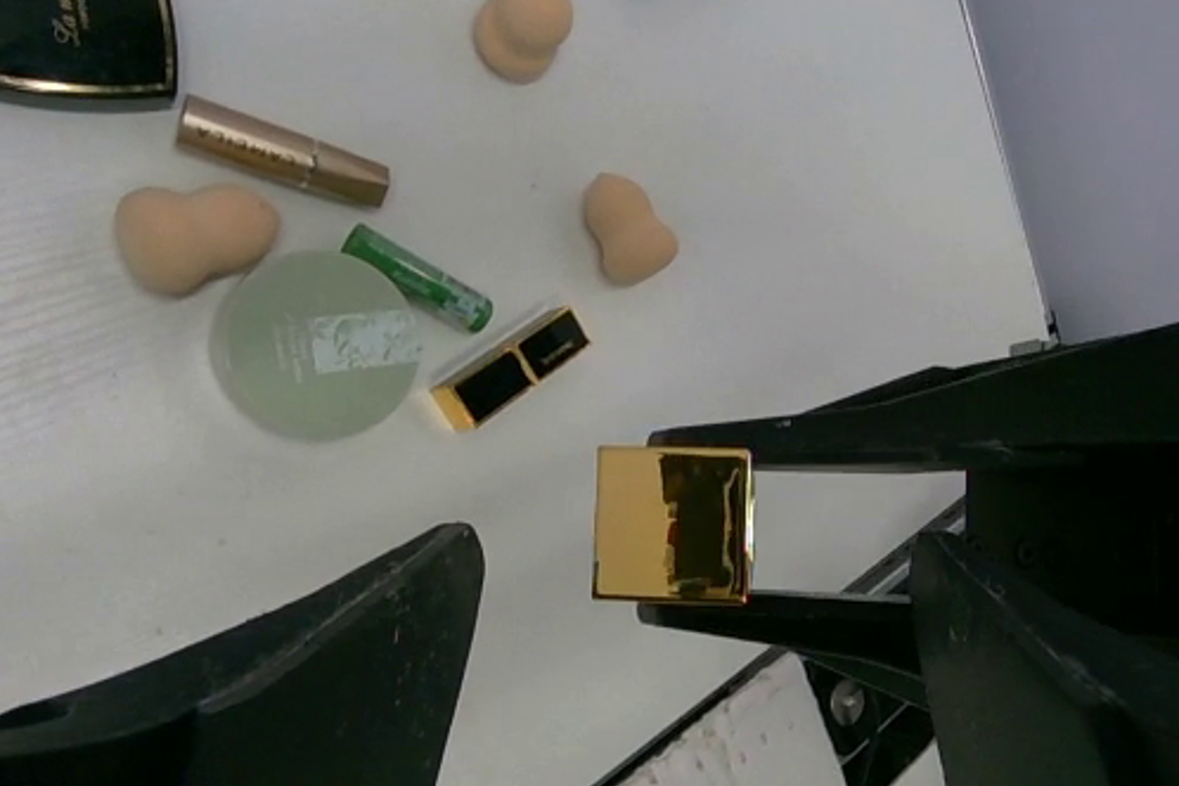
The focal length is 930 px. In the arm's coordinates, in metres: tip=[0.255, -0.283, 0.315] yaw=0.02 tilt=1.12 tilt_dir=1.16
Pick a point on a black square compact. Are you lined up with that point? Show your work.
Black square compact: pixel (62, 5)
Where the gripper would land if lowered vertically: (695, 543)
Gap right in the image ≈ -0.072 m
Gap up in the image ≈ 0.179 m
Image right, in the arm's axes = (cos(yaw), sin(yaw)) = (cos(0.02), sin(0.02)) = (1.000, 0.020)
Image up, in the arm's axes = (-sin(yaw), cos(yaw)) = (-0.020, 1.000)
Move = gap right · image right + gap up · image up = -0.072 · (1.000, 0.020) + 0.179 · (-0.020, 1.000) = (-0.076, 0.178) m
New position = tip + move = (0.255, -0.283) + (-0.076, 0.178) = (0.179, -0.105) m
Length of the move = √((-0.076)² + 0.178²) = 0.194 m
Lined up (within 0.02 m)? 0.194 ≥ 0.02, so no
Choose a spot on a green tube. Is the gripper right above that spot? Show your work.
Green tube: pixel (417, 278)
Where the gripper would land if lowered vertically: (695, 543)
Gap right in the image ≈ 0.058 m (measured parallel to the ground, though from here the point appears left of the landing spot)
Gap up in the image ≈ 0.104 m
Image right, in the arm's axes = (cos(yaw), sin(yaw)) = (cos(0.02), sin(0.02)) = (1.000, 0.020)
Image up, in the arm's axes = (-sin(yaw), cos(yaw)) = (-0.020, 1.000)
Move = gap right · image right + gap up · image up = 0.058 · (1.000, 0.020) + 0.104 · (-0.020, 1.000) = (0.056, 0.105) m
New position = tip + move = (0.255, -0.283) + (0.056, 0.105) = (0.311, -0.178) m
Length of the move = √(0.056² + 0.105²) = 0.119 m
Lined up (within 0.02 m)? 0.119 ≥ 0.02, so no
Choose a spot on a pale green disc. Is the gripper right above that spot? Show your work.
Pale green disc: pixel (316, 342)
Where the gripper would land if lowered vertically: (695, 543)
Gap right in the image ≈ 0.014 m (measured parallel to the ground, though from here the point appears left of the landing spot)
Gap up in the image ≈ 0.070 m
Image right, in the arm's axes = (cos(yaw), sin(yaw)) = (cos(0.02), sin(0.02)) = (1.000, 0.020)
Image up, in the arm's axes = (-sin(yaw), cos(yaw)) = (-0.020, 1.000)
Move = gap right · image right + gap up · image up = 0.014 · (1.000, 0.020) + 0.070 · (-0.020, 1.000) = (0.013, 0.070) m
New position = tip + move = (0.255, -0.283) + (0.013, 0.070) = (0.268, -0.213) m
Length of the move = √(0.013² + 0.070²) = 0.071 m
Lined up (within 0.02 m)? 0.071 ≥ 0.02, so no
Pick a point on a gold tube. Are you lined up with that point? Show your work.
Gold tube: pixel (285, 147)
Where the gripper would land if lowered vertically: (695, 543)
Gap right in the image ≈ 0.002 m
Gap up in the image ≈ 0.148 m
Image right, in the arm's axes = (cos(yaw), sin(yaw)) = (cos(0.02), sin(0.02)) = (1.000, 0.020)
Image up, in the arm's axes = (-sin(yaw), cos(yaw)) = (-0.020, 1.000)
Move = gap right · image right + gap up · image up = 0.002 · (1.000, 0.020) + 0.148 · (-0.020, 1.000) = (-0.001, 0.148) m
New position = tip + move = (0.255, -0.283) + (-0.001, 0.148) = (0.254, -0.135) m
Length of the move = √((-0.001)² + 0.148²) = 0.148 m
Lined up (within 0.02 m)? 0.148 ≥ 0.02, so no
